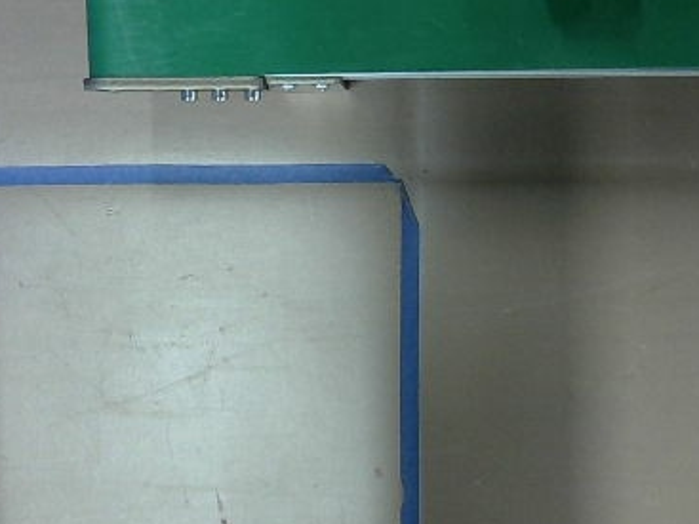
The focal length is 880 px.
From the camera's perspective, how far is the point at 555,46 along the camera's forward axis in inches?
15.18

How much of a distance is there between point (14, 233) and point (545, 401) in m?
0.30

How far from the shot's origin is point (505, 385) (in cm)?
47.9

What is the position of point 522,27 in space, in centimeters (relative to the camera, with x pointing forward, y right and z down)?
(38.5, 7.6, -10.3)

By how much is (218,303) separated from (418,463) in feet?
0.46

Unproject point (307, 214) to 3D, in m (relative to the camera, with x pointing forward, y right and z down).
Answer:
(0.469, -0.022, -0.025)

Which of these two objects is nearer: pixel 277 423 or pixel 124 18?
pixel 124 18

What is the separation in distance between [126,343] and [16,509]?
11.3 centimetres

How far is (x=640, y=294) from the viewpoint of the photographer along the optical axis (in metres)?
0.47

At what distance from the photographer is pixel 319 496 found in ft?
1.60

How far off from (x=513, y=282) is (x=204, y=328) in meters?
0.17

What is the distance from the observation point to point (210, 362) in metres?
0.48

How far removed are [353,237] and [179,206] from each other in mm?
93

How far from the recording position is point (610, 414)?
0.48m

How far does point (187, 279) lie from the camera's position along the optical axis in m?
0.47

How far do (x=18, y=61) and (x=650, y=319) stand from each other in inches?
14.19

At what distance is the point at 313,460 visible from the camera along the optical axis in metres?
0.49

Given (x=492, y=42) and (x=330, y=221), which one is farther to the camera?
(x=330, y=221)

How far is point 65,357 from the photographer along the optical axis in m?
0.48

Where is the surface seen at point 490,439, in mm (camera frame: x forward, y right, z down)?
(483, 77, 97)

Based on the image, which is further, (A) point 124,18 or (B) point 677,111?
(B) point 677,111
